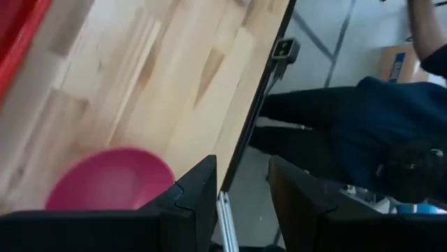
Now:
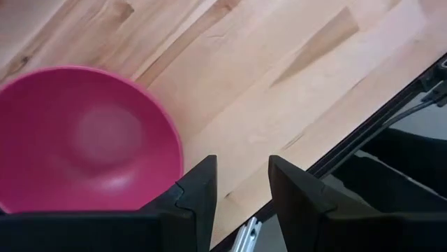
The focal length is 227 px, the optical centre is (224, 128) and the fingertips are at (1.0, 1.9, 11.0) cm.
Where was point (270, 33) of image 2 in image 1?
[179, 77]
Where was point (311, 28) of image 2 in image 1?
[200, 65]
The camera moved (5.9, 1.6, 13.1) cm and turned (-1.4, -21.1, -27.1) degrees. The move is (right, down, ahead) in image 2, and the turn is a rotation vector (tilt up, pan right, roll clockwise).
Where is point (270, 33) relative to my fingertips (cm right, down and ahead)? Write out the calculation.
Match in image 1: (179, 77)
Lens distortion: small
Corrected for the turn = (179, 77) rotated by (1.4, 21.1, 27.1) degrees = (291, 75)
Parallax in y = 75 - 33 = 42 px
Pixels from centre = 75 - 128 = -53 px
Depth = (focal length * move down - pixels from centre * move ahead) / parallax = (227 * 1.6 - (-53) * 13.1) / 42 = (363.2 - (-694.3)) / 42 = 1057.5 / 42 = 25.2 cm
Right of the camera = (x - centre x) * depth / focal length = (270 - 224) * 25.2 / 227 = 5.1 cm
Down from the camera = (y - centre y) * depth / focal length = (33 - 128) * 25.2 / 227 = -10.5 cm
From the fingertips = (right, down, depth) - fingertips = (5.1, -10.5, 25.2) - (1.0, 1.9, 11.0) = (4.1, -12.4, 14.2) cm
Between the fingers? no
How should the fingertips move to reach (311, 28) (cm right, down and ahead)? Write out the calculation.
Match in image 1: (200, 65)
Lens distortion: small
Corrected for the turn = (200, 65) rotated by (1.4, 21.1, 27.1) degrees = (317, 72)
Parallax in y = 72 - 28 = 44 px
Pixels from centre = 72 - 128 = -56 px
Depth = (focal length * move down - pixels from centre * move ahead) / parallax = (227 * 1.6 - (-56) * 13.1) / 44 = (363.2 - (-733.6)) / 44 = 1096.8 / 44 = 24.9 cm
Right of the camera = (x - centre x) * depth / focal length = (311 - 224) * 24.9 / 227 = 9.5 cm
Down from the camera = (y - centre y) * depth / focal length = (28 - 128) * 24.9 / 227 = -11.0 cm
From the fingertips = (right, down, depth) - fingertips = (9.5, -11.0, 24.9) - (1.0, 1.9, 11.0) = (8.5, -12.9, 13.9) cm
Between the fingers? no
